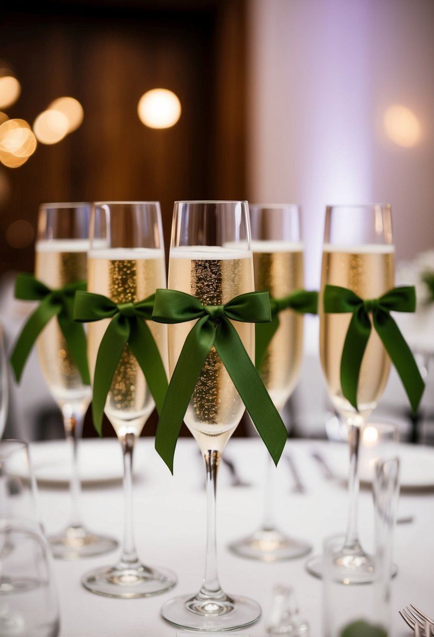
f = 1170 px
Looking through the camera, the green ribbon bow at (230, 357) is about 64.8 cm away.
At full length, the golden liquid at (214, 375) measures close to 11.4 cm.
In reality, the golden liquid at (214, 375) is 4.8 cm wide.
To grasp the ribbon tail at (183, 387), the gripper must open about 1.3 cm.
The estimated distance from the white plate at (88, 461) to the ribbon tail at (183, 387) is 32.2 cm.
The white plate at (88, 461) is at a depth of 95.0 cm.
Measured from the camera, the ribbon tail at (183, 387) is 64.9 cm away.
